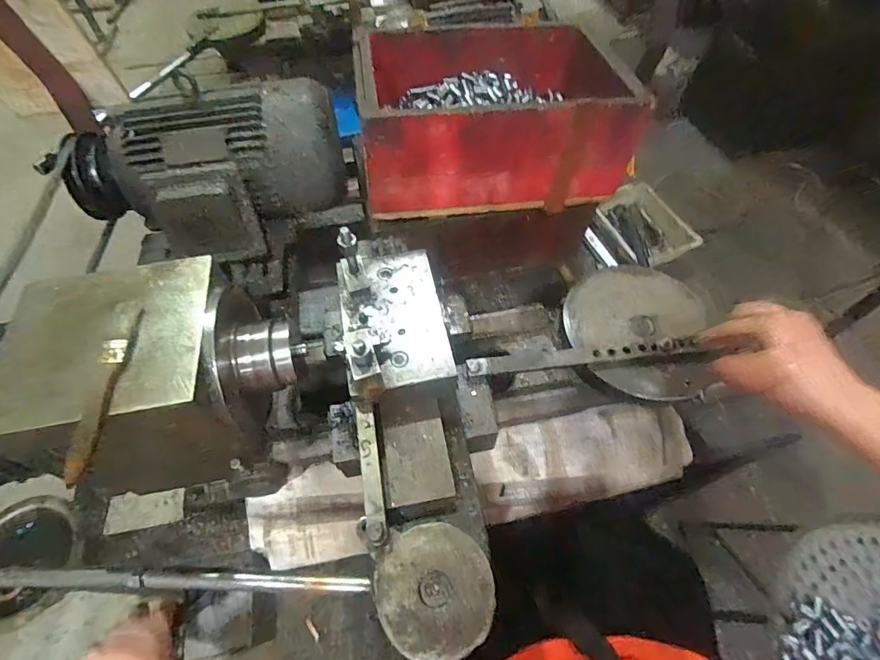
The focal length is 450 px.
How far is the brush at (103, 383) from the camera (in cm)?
35.4
